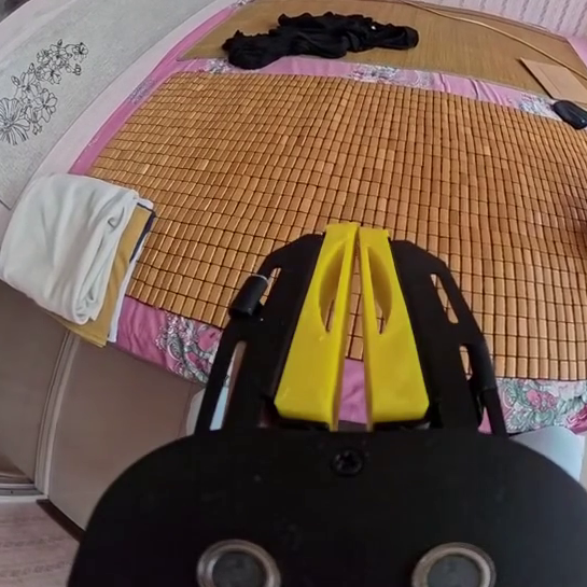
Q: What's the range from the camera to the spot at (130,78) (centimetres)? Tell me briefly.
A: 112.4 centimeters or so.
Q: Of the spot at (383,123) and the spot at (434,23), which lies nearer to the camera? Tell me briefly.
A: The spot at (383,123), I think.
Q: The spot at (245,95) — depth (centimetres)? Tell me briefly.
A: That's 103.6 centimeters.
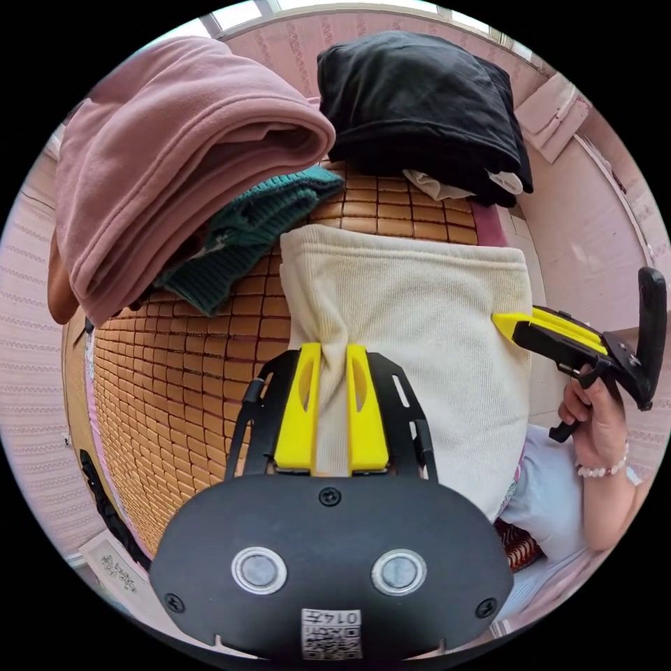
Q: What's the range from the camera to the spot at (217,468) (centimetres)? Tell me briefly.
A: 27.1 centimeters or so.
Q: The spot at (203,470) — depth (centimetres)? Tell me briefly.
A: That's 27.6 centimeters.
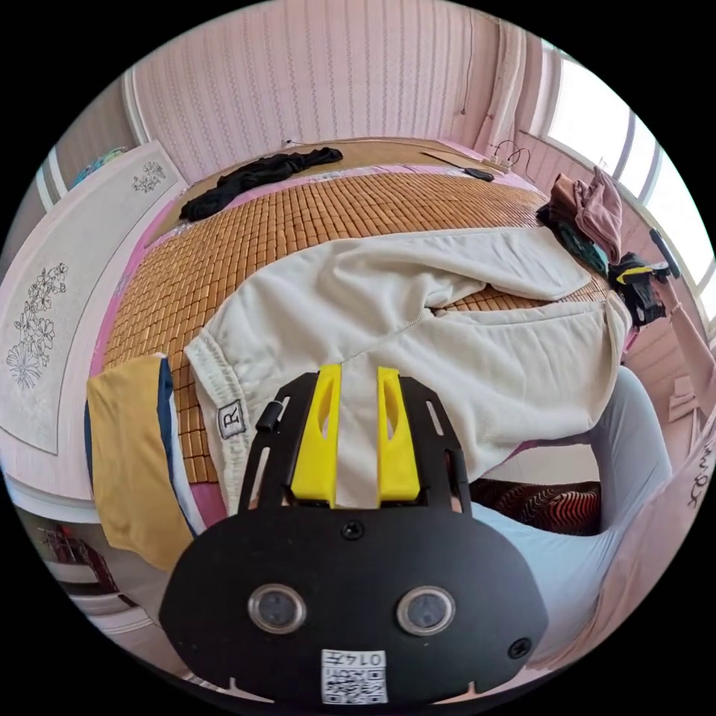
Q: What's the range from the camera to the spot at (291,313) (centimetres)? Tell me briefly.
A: 35.8 centimeters or so.
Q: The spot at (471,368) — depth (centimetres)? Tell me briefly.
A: That's 30.5 centimeters.
